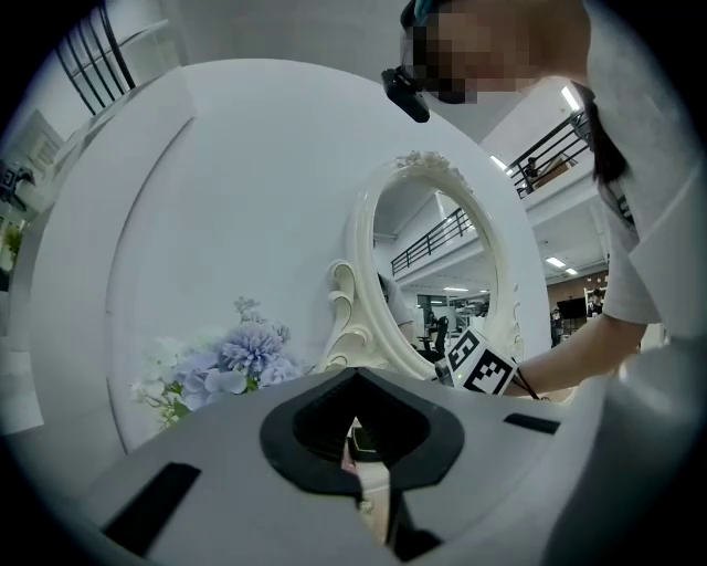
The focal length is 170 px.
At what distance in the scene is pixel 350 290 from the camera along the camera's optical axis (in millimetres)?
320

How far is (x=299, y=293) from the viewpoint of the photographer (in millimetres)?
325

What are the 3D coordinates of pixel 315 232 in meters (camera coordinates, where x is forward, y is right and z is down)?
(0.351, -0.084, -0.113)

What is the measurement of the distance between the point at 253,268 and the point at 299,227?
0.132 meters

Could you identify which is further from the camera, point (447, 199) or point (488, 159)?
point (488, 159)

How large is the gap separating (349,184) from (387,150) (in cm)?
20.3

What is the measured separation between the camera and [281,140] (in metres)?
0.373

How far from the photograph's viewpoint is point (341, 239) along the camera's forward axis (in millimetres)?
358

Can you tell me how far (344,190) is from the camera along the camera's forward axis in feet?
1.250

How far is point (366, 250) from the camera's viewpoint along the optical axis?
33.6 cm

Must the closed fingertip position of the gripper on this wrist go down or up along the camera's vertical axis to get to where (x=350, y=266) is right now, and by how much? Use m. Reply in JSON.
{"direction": "up", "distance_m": 0.087}

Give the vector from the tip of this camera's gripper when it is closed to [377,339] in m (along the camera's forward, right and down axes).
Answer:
(0.207, 0.038, 0.056)

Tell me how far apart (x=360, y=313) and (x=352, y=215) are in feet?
0.701

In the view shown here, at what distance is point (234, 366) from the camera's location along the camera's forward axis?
12.4cm

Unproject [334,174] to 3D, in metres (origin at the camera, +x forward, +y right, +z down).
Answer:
(0.385, -0.051, -0.286)

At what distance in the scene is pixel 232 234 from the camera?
0.313 metres

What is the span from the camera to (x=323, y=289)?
33.4 cm

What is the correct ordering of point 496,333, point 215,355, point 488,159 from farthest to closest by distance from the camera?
1. point 488,159
2. point 496,333
3. point 215,355

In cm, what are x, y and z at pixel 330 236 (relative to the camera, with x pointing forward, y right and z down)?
(35.6, -5.0, -10.6)

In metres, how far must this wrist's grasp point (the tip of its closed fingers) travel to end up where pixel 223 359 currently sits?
0.130

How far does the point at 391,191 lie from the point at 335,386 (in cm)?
47.9

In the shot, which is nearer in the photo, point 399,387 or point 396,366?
point 399,387

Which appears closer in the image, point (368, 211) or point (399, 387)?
point (399, 387)

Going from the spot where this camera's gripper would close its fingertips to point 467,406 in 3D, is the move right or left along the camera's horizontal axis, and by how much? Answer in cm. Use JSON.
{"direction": "right", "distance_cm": 4.0}

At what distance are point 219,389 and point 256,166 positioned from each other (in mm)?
487

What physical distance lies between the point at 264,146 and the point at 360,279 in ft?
1.536

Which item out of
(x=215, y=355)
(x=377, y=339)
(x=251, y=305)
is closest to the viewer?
(x=215, y=355)
